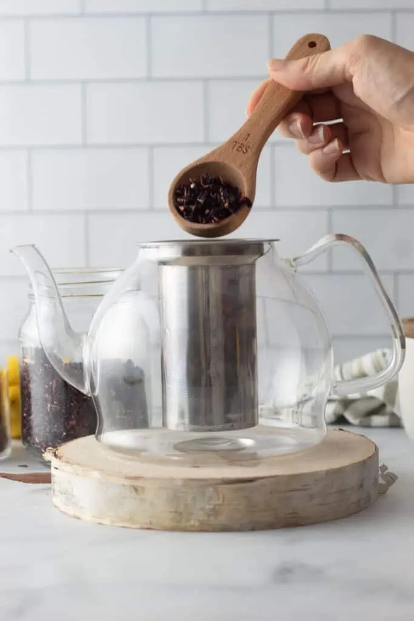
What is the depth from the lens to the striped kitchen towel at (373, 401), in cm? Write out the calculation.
Edges: (377, 349), (377, 427)
Physical size across the view ≈ 8.5 cm
Size in pixels = 427 - 349 = 78 px
Focal length ≈ 1540 px
Depth = focal length · physical size / size in pixels = 1540 · 8.5 / 78 = 167.8 cm
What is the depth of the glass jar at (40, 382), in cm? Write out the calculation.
Edges: (70, 268), (41, 456)
Physical size across the view ≈ 18.3 cm
Size in pixels = √((70 - 41)² + (456 - 268)²) = 190 px
Depth = focal length · physical size / size in pixels = 1540 · 18.3 / 190 = 148.3 cm
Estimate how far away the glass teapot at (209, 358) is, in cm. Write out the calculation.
Edges: (44, 353), (405, 341)
Physical size across the view ≈ 32.4 cm
Size in pixels = √((405 - 44)² + (353 - 341)²) = 361 px
Depth = focal length · physical size / size in pixels = 1540 · 32.4 / 361 = 138.2 cm
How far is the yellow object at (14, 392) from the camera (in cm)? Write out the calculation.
Edges: (12, 355), (15, 439)
Physical size across the view ≈ 8.8 cm
Size in pixels = √((15 - 12)² + (439 - 355)²) = 84 px
Depth = focal length · physical size / size in pixels = 1540 · 8.8 / 84 = 161.3 cm
